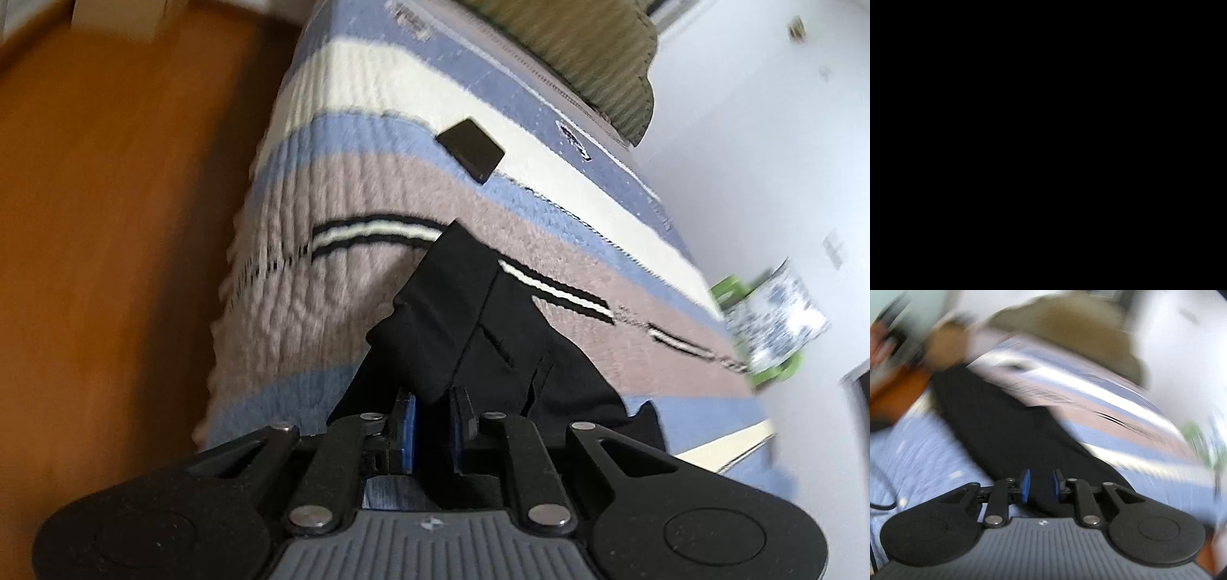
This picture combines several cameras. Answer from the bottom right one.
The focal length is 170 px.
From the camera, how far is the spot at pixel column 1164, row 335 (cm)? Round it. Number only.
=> 159
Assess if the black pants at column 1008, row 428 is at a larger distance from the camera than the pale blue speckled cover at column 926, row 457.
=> Yes.
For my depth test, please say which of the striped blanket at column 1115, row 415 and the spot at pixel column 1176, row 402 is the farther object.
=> spot at pixel column 1176, row 402
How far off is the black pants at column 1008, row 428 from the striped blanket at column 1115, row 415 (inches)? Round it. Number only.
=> 18
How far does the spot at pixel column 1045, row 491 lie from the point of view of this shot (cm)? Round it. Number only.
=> 20
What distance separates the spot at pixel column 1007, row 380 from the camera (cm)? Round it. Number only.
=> 49
